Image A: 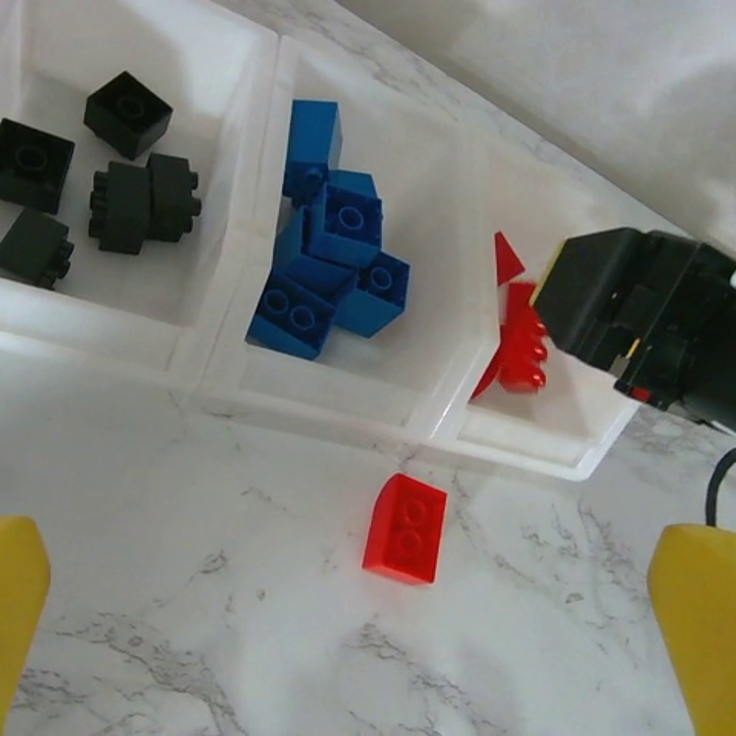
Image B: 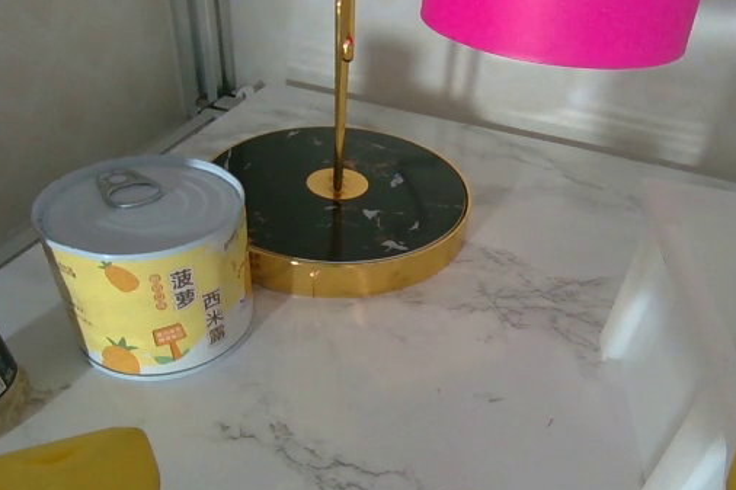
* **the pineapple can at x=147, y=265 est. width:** 2.8in
